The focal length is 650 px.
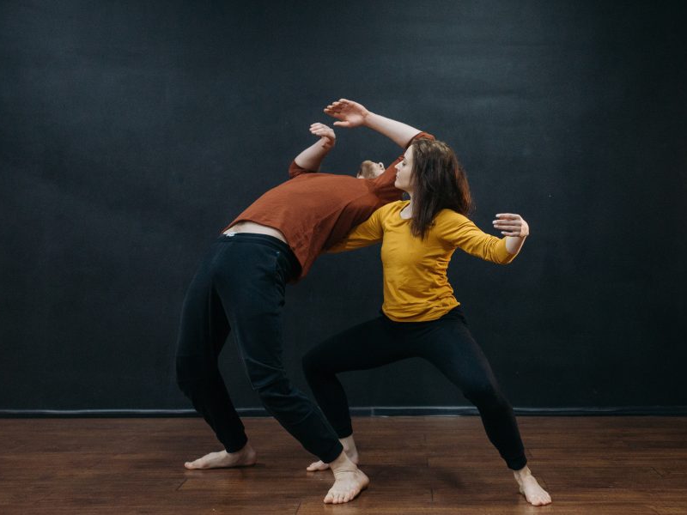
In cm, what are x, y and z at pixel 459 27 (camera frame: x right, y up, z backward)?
(62, 122, -341)

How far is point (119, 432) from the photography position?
10.1 ft

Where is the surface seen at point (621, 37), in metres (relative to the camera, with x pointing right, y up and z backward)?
(1.46, 1.15, -3.35)

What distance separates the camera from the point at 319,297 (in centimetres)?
341

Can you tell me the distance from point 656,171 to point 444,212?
68.0 inches

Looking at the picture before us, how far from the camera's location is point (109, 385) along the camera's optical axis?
3.43m

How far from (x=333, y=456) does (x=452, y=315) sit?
2.03 feet

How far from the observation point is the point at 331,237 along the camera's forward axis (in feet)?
7.58

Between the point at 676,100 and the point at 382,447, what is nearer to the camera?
the point at 382,447

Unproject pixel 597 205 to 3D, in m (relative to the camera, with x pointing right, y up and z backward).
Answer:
(1.33, 0.27, -3.34)

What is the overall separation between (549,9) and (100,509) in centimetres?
309

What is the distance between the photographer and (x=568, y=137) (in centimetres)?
336

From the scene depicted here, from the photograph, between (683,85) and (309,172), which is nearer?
(309,172)

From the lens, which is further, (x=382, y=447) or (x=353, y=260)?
(x=353, y=260)

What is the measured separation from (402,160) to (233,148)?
56.6 inches

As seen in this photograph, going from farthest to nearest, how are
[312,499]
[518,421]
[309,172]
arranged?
1. [518,421]
2. [309,172]
3. [312,499]

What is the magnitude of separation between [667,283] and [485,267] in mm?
940

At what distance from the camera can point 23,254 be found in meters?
3.49

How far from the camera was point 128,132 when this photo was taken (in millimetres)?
3483

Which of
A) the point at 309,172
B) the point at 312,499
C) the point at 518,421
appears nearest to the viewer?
the point at 312,499

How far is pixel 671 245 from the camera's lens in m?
3.31

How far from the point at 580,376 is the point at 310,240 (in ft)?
6.12

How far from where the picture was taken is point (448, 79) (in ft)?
11.2
